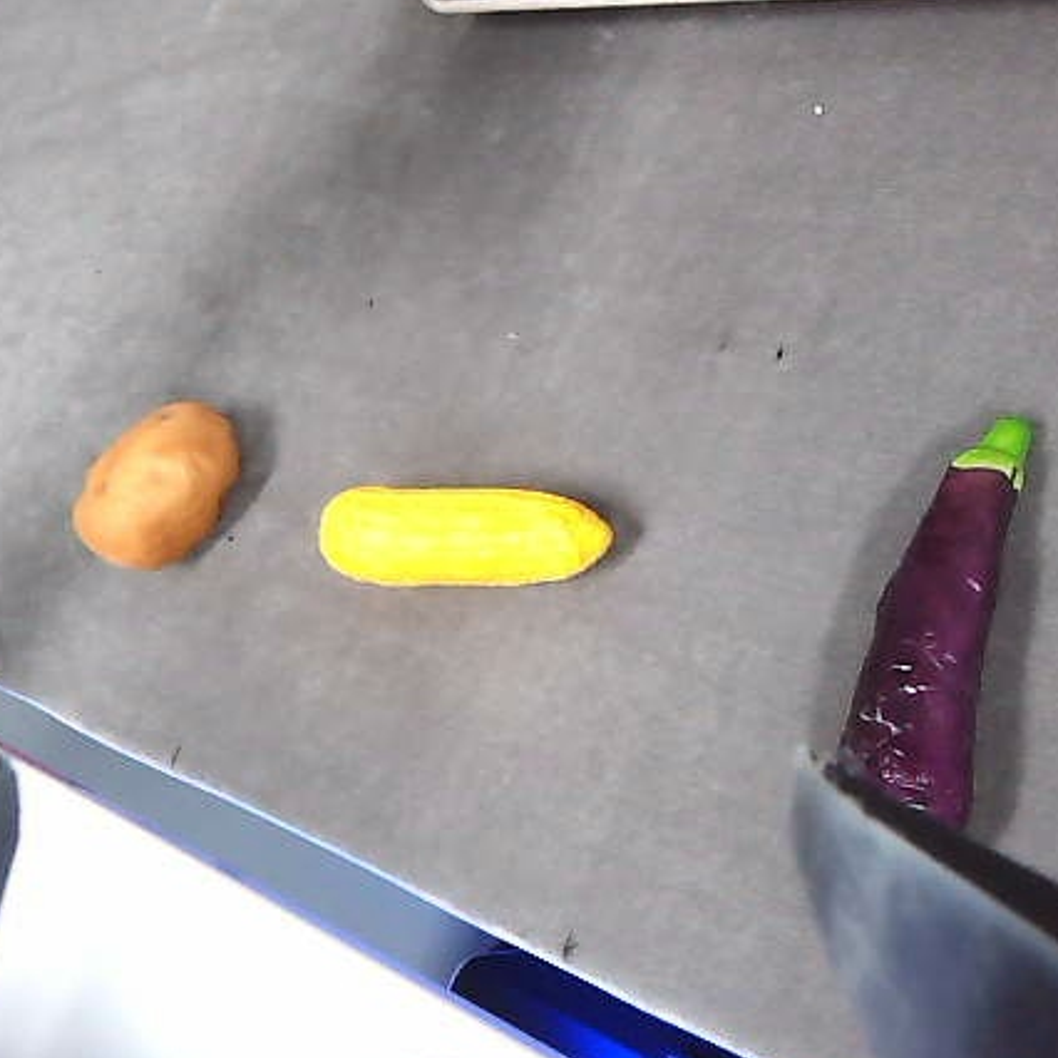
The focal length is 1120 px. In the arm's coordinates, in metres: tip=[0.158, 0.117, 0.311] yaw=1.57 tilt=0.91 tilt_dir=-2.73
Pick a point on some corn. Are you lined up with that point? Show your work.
Corn: at (465, 535)
Where the gripper would land if lowered straight down: (838, 1014)
Gap right in the image ≈ -0.113 m
Gap up in the image ≈ 0.181 m
Image right, in the arm's axes = (cos(yaw), sin(yaw)) = (cos(1.57), sin(1.57)) = (0.001, 1.000)
Image up, in the arm's axes = (-sin(yaw), cos(yaw)) = (-1.000, 0.001)
Move = gap right × image right + gap up × image up = -0.113 × (0.001, 1.000) + 0.181 × (-1.000, 0.001) = (-0.181, -0.113) m
Target = tip + move = (0.158, 0.117) + (-0.181, -0.113) = (-0.023, 0.004) m
Distance to move = √((-0.181)² + (-0.113)²) = 0.213 m
Lined up (within 0.02 m)? 0.213 ≥ 0.02, so no
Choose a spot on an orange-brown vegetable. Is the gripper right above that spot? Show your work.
Orange-brown vegetable: at (160, 483)
Where the gripper would land if lowered straight down: (838, 1014)
Gap right in the image ≈ -0.270 m
Gap up in the image ≈ 0.239 m
Image right, in the arm's axes = (cos(yaw), sin(yaw)) = (cos(1.57), sin(1.57)) = (0.001, 1.000)
Image up, in the arm's axes = (-sin(yaw), cos(yaw)) = (-1.000, 0.001)
Move = gap right × image right + gap up × image up = -0.270 × (0.001, 1.000) + 0.239 × (-1.000, 0.001) = (-0.239, -0.270) m
Target = tip + move = (0.158, 0.117) + (-0.239, -0.270) = (-0.081, -0.153) m
Distance to move = √((-0.239)² + (-0.270)²) = 0.361 m
Lined up (within 0.02 m)? 0.361 ≥ 0.02, so no
